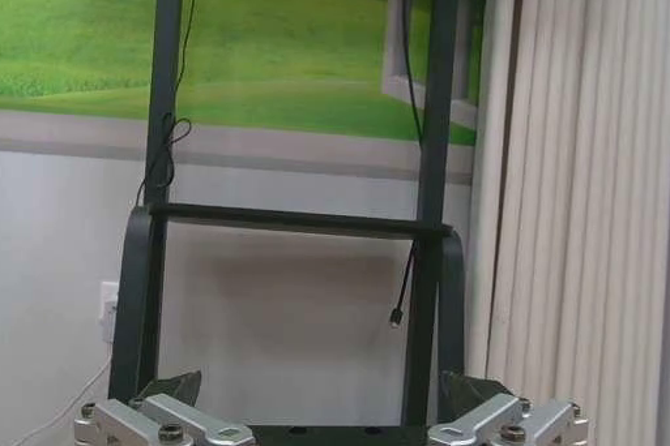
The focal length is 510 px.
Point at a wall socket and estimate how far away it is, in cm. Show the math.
Pixel: (105, 305)
Endpoints: (105, 341), (110, 282)
Size in pixels = √((110 - 105)² + (341 - 282)²) = 59 px
Actual size ≈ 12.6 cm
Distance = focal length × actual size / size in pixels = 510 × 12.6 / 59 = 108.9 cm
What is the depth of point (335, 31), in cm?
107.1
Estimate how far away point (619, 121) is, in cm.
96.2
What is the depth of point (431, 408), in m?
0.99
